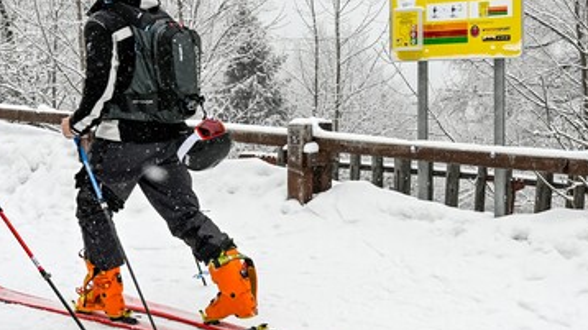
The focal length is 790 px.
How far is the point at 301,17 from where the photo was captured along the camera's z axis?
68.4 ft

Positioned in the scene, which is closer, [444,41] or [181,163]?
[181,163]

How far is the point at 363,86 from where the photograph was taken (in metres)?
24.3

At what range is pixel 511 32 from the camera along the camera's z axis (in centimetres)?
666

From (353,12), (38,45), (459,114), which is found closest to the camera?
(38,45)

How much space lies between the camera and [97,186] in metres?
4.56

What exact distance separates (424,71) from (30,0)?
9095 millimetres

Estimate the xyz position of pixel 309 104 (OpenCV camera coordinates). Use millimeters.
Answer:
(531, -2203, 29018)

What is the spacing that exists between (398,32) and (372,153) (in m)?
1.14

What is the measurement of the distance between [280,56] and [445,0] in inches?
998

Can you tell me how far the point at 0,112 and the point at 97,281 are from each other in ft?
17.1

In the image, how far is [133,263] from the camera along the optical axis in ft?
20.8

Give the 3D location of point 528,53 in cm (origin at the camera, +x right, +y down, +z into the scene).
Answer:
(547, -263, 1939)

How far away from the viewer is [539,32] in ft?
66.9

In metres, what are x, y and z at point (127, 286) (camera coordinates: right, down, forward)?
(-1.24, 0.91, 5.81)

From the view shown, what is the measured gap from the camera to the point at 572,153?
5657mm

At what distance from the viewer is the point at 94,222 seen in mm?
4745

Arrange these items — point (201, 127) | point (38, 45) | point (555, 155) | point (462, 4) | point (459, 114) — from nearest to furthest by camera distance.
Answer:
point (201, 127) → point (555, 155) → point (462, 4) → point (38, 45) → point (459, 114)

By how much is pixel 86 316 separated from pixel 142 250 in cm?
183

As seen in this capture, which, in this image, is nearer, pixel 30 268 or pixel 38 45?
pixel 30 268

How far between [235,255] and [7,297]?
172 cm

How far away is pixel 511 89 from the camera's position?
1800cm

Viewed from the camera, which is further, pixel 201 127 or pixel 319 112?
pixel 319 112
